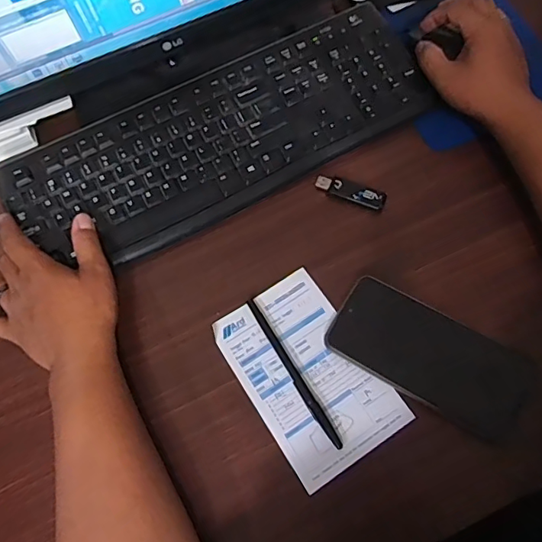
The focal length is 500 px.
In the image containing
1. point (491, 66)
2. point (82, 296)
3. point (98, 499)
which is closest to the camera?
point (98, 499)

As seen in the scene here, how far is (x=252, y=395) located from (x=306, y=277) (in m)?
0.117

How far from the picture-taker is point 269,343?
444 millimetres

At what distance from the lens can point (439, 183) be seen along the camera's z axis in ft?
1.595

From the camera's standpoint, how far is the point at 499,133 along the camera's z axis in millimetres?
466

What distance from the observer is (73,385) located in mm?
387

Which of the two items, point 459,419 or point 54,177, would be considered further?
point 54,177

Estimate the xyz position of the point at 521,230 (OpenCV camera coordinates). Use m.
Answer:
(0.234, -0.038, 0.462)

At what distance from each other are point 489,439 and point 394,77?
0.359m

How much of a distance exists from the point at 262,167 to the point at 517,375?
297 millimetres

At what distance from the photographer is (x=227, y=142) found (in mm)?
499

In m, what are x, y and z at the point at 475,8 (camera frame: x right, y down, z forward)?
(0.197, -0.253, 0.473)

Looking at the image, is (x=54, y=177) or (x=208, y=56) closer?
(x=54, y=177)

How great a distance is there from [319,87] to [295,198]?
0.403 feet

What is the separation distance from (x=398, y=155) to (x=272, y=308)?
20.5 cm

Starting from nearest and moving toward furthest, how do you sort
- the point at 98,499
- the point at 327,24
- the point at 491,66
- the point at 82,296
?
the point at 98,499, the point at 82,296, the point at 491,66, the point at 327,24

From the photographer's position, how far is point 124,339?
457mm

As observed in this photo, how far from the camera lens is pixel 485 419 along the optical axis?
41.1cm

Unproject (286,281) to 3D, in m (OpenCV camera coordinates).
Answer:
(0.015, 0.010, 0.465)

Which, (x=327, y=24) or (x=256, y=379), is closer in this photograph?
(x=256, y=379)

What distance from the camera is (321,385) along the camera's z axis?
428mm

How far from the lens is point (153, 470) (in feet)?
1.239

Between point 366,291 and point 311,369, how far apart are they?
83 millimetres
